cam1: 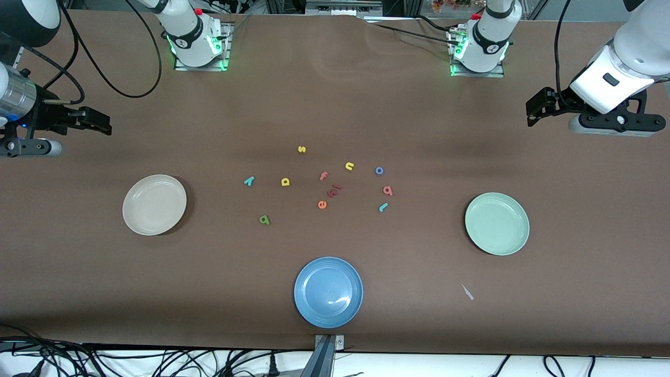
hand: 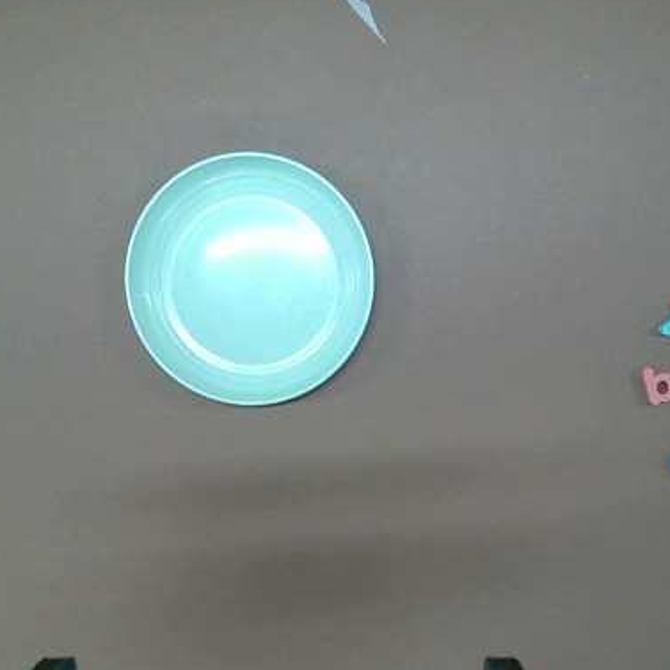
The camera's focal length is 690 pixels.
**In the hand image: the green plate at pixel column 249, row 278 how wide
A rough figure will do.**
8 inches

